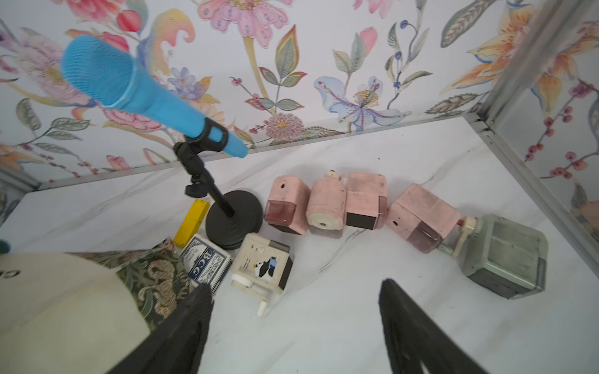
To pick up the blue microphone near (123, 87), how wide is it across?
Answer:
about 38 millimeters
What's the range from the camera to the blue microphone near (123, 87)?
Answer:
about 170 millimeters
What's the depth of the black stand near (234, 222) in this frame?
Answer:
about 379 millimeters
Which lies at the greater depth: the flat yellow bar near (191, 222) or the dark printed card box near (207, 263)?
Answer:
the flat yellow bar
